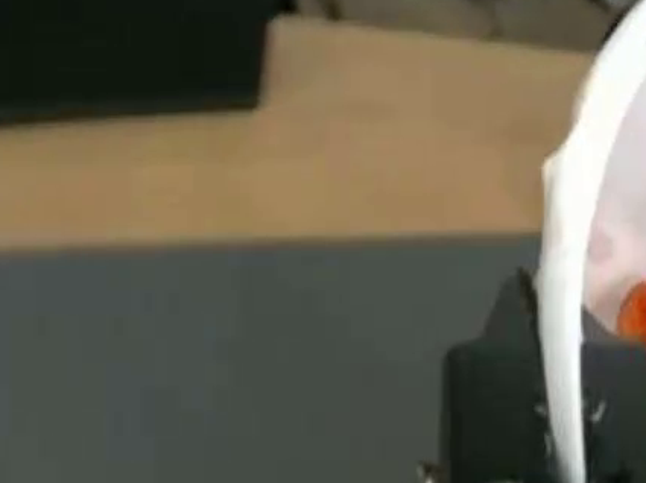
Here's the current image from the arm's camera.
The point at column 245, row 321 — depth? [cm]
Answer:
47.0
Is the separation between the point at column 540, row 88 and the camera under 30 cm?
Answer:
No
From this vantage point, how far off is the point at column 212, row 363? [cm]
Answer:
44.5
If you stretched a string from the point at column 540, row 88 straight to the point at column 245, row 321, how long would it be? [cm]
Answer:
43.1
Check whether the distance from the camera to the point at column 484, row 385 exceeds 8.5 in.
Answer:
No
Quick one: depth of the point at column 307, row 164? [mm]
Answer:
586
